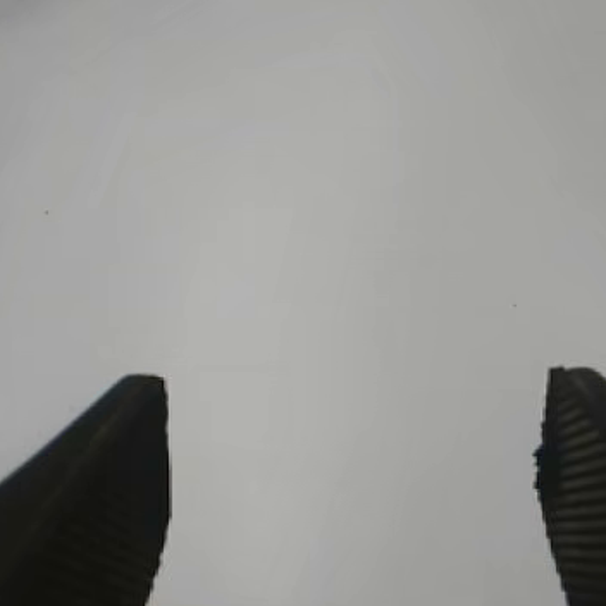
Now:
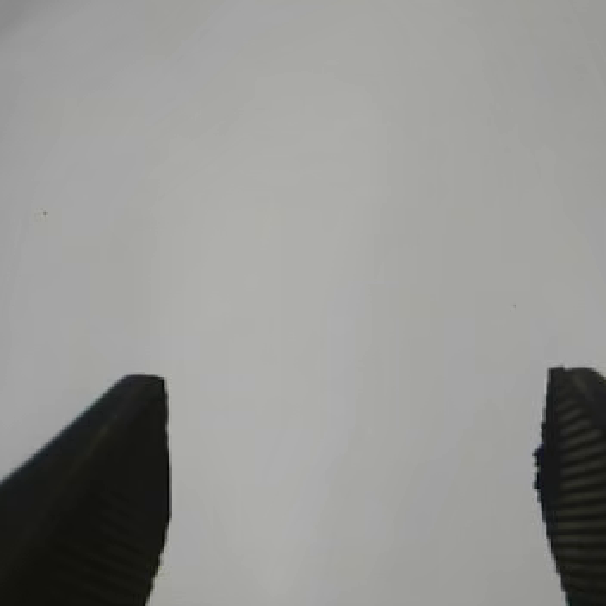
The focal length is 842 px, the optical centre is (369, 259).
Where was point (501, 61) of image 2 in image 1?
[499, 60]
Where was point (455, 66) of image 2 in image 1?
[453, 65]
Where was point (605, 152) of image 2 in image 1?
[603, 151]
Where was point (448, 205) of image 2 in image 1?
[446, 204]
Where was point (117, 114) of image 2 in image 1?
[116, 114]
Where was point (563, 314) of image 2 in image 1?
[562, 312]
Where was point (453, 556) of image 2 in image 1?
[452, 555]
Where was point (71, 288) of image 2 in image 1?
[70, 288]
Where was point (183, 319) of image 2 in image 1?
[182, 318]
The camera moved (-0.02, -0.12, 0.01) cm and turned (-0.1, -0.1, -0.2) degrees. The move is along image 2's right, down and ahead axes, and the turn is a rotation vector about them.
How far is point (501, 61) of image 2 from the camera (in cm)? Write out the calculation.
In image 1: (499, 60)
Lens distortion: small
Corrected for the turn = (499, 60) rotated by (0.1, 0.1, 0.2) degrees = (501, 59)
Disparity in y = 59 - 61 = -2 px, too small to triangulate
Depth ≈ 52.8 cm
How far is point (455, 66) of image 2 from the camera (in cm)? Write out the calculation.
In image 1: (453, 65)
Lens distortion: small
Corrected for the turn = (453, 65) rotated by (0.1, 0.1, 0.2) degrees = (455, 64)
Disparity in y = 64 - 66 = -2 px, too small to triangulate
Depth ≈ 52.3 cm
